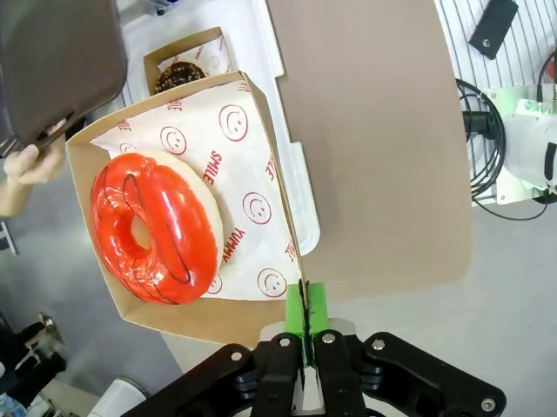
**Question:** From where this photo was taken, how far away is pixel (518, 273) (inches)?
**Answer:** about 45 in

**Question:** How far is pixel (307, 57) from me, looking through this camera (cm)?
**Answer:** about 42 cm

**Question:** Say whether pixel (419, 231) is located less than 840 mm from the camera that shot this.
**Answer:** yep

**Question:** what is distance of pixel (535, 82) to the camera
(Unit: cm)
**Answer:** about 44 cm

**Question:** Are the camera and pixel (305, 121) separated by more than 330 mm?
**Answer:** yep

